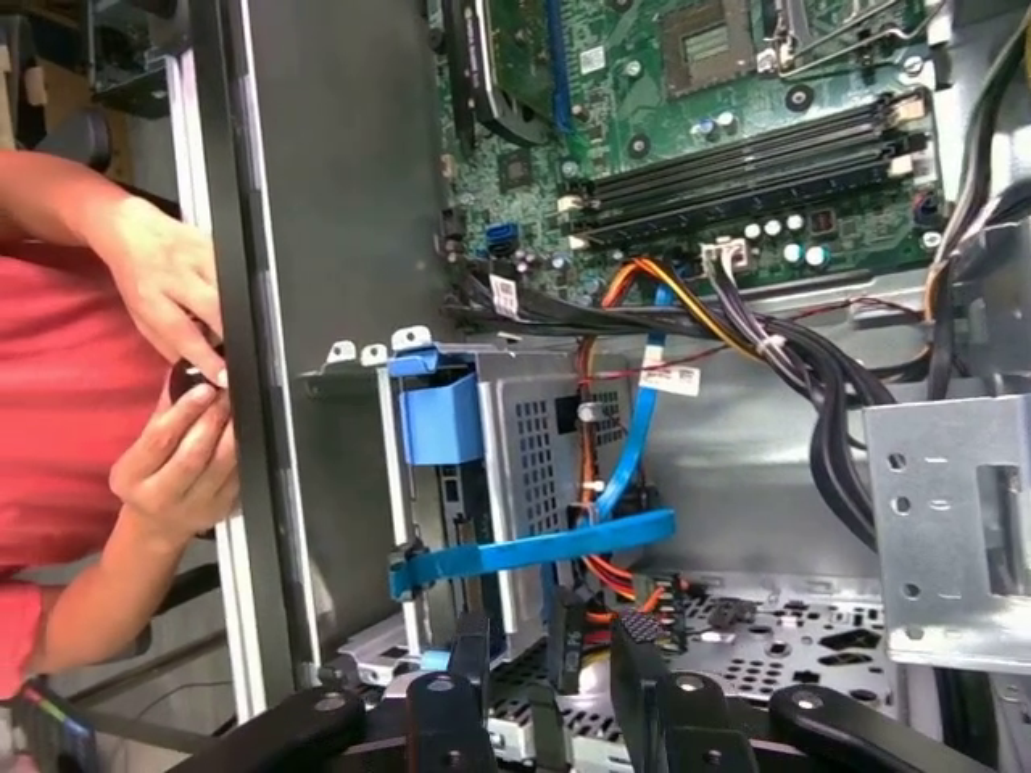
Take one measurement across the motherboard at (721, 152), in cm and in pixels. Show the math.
Physical span ~ 25.0 cm
Endpoints: (443, 152), (933, 152)
Apparent span = 933 - 443 = 490 px
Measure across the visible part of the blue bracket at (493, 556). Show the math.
Physical span ~ 8.7 cm
Endpoints: (390, 580), (674, 515)
Apparent span = sqrt((674 - 390)**2 + (580 - 515)**2) = 291 px
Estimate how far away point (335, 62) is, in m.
0.300
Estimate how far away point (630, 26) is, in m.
0.320
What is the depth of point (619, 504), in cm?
29.2
